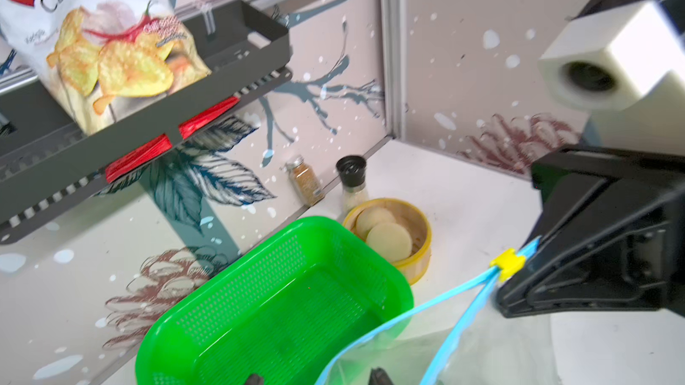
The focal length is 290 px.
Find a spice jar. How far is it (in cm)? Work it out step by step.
Position in the image: (303, 178)
Opposite edges: (293, 158), (316, 203)
Span in the image = sqrt((316 - 293)^2 + (203 - 158)^2) = 51 px
Actual span ≈ 11.5 cm
Distance from the camera = focal length * actual span / span in the image = 290 * 11.5 / 51 = 65.4 cm
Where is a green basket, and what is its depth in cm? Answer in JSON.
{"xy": [312, 289], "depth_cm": 54.6}
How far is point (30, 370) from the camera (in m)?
0.476
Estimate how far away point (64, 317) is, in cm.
48.6
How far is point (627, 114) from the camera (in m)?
0.137
